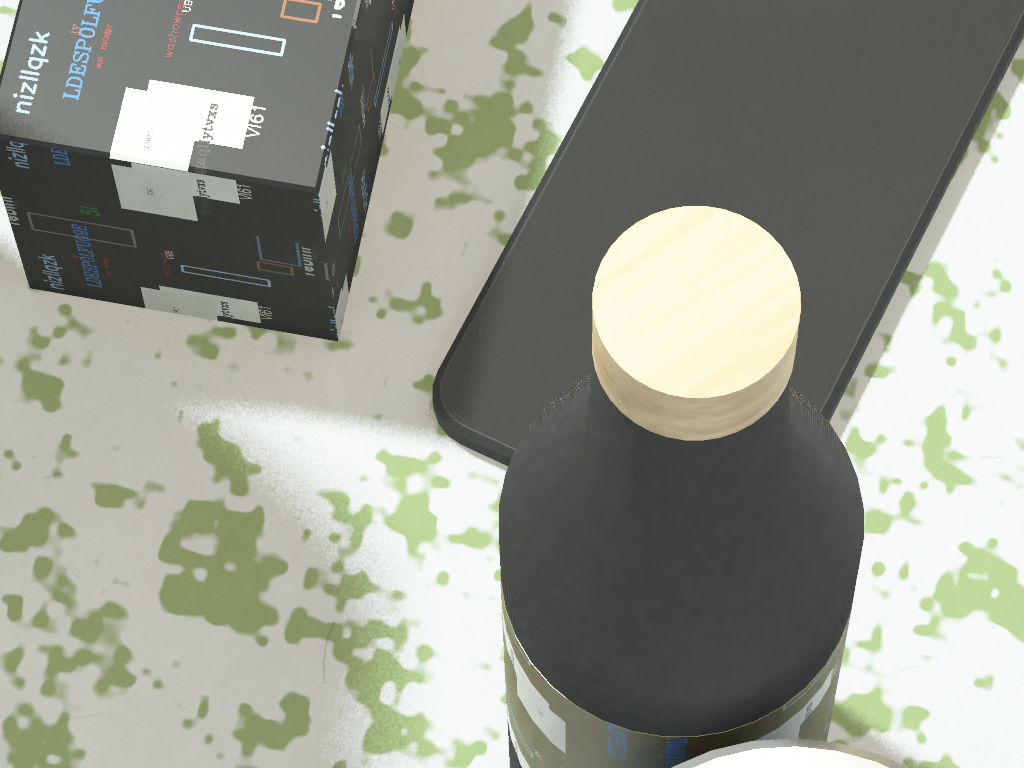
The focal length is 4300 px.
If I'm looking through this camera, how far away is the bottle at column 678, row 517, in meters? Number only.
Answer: 0.657
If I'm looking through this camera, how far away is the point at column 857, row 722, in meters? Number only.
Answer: 0.835
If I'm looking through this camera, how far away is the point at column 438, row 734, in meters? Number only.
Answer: 0.835
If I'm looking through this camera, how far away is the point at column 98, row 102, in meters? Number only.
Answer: 0.804
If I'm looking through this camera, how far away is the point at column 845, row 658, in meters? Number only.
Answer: 0.840
